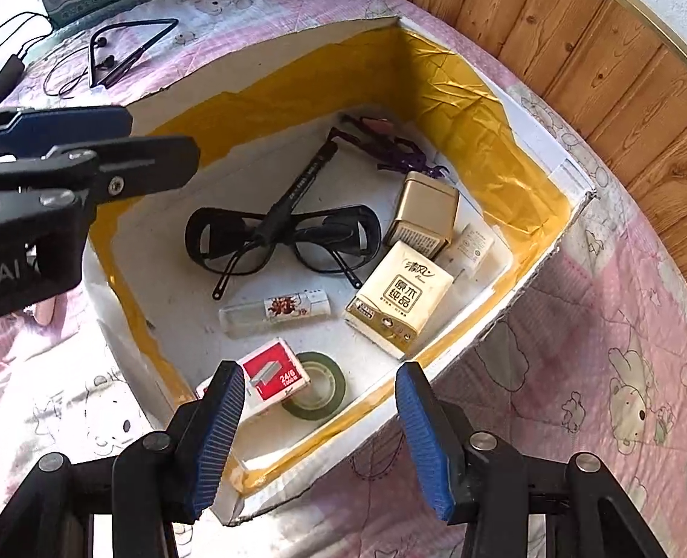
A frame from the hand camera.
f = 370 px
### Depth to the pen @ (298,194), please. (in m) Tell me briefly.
The camera is separated from the pen @ (298,194) by 0.282 m.

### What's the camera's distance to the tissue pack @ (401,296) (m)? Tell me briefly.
In this image, the depth of the tissue pack @ (401,296) is roughly 0.265 m.

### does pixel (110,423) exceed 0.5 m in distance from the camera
no

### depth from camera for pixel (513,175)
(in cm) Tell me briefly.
From the lens, pixel (513,175) is about 28.1 cm away.

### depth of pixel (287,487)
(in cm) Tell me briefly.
Seen from the camera, pixel (287,487) lies at a depth of 12.6 cm.

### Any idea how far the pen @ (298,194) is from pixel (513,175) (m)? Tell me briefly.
Measured in 3D, the distance from the pen @ (298,194) to pixel (513,175) is 0.180 m.

